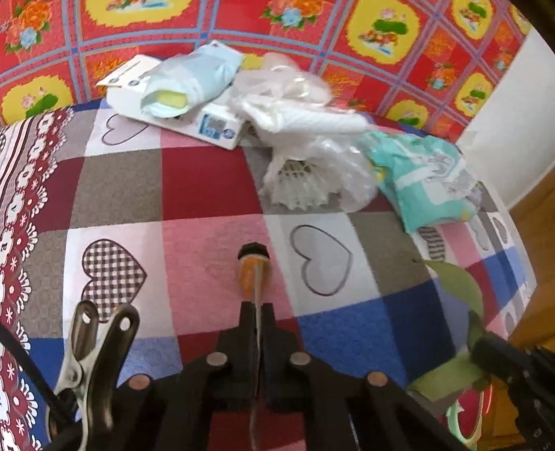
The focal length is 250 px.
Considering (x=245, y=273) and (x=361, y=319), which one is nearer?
(x=245, y=273)

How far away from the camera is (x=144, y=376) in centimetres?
6.0

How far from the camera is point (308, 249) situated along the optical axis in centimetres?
18.1

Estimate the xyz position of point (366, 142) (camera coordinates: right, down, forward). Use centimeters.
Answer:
(8.7, -8.2, 22.3)

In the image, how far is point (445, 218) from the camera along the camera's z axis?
8.13 inches

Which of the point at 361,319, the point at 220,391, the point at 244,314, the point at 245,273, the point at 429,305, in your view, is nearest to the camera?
the point at 220,391

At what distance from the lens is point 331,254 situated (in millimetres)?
184

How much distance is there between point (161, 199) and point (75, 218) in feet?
0.232

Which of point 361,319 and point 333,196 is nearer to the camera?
point 361,319

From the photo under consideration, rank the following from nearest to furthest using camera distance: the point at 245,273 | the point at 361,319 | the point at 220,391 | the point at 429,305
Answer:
the point at 220,391 → the point at 245,273 → the point at 361,319 → the point at 429,305

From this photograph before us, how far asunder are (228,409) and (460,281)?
0.166m

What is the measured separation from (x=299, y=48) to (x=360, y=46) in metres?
0.088

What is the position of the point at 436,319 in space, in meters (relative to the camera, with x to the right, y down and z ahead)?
(0.147, 0.081, 0.180)

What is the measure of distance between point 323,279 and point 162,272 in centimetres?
10.8

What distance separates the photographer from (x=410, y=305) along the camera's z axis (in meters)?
0.180

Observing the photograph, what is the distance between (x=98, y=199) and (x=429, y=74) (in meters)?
0.488

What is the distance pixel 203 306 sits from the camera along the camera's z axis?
137 mm

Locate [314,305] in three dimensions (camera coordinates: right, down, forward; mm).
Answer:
(25, 53, 158)

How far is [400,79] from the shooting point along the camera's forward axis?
31.3 cm

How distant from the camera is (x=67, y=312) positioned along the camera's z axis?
4.12 inches

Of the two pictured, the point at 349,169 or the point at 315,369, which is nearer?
the point at 315,369

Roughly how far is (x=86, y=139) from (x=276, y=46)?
233 millimetres

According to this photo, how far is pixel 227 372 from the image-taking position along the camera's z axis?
2.80 inches
